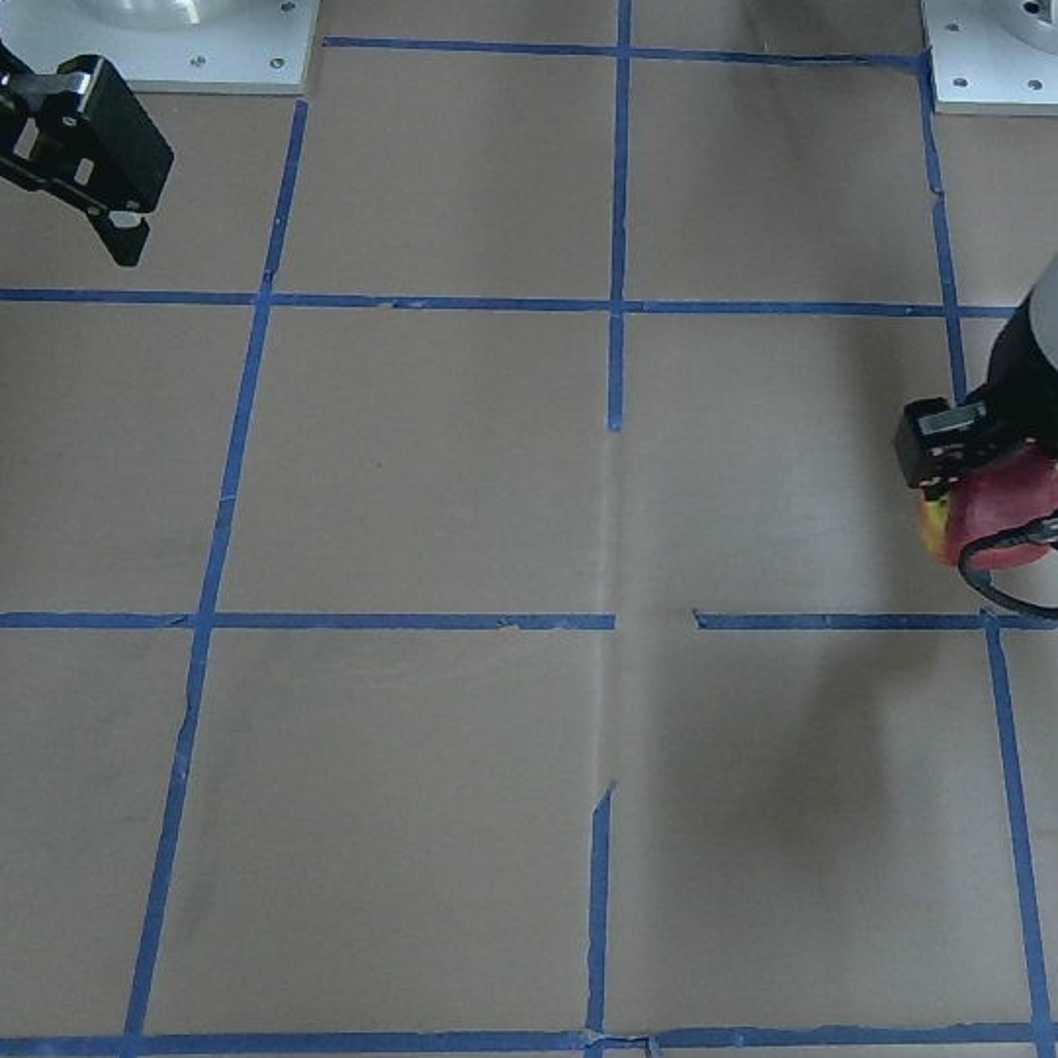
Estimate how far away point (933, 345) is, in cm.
97.0
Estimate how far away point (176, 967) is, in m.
0.74
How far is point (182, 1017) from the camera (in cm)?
73.1
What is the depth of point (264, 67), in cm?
105.2
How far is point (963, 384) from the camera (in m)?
0.95
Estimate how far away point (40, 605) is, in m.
0.84
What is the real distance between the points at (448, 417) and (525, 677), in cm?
19.2
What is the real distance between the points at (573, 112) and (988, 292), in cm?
34.6
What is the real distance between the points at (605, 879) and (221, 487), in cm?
35.8
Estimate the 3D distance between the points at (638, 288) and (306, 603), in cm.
31.7
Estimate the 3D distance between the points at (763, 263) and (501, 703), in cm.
37.2
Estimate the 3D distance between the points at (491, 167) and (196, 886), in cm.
53.8
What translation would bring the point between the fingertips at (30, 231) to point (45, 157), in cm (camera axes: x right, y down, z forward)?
3.9, -1.9, -6.4
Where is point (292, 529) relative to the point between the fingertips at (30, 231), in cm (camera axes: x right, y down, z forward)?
1.6, 14.9, 29.9
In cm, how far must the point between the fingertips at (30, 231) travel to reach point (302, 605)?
33.7
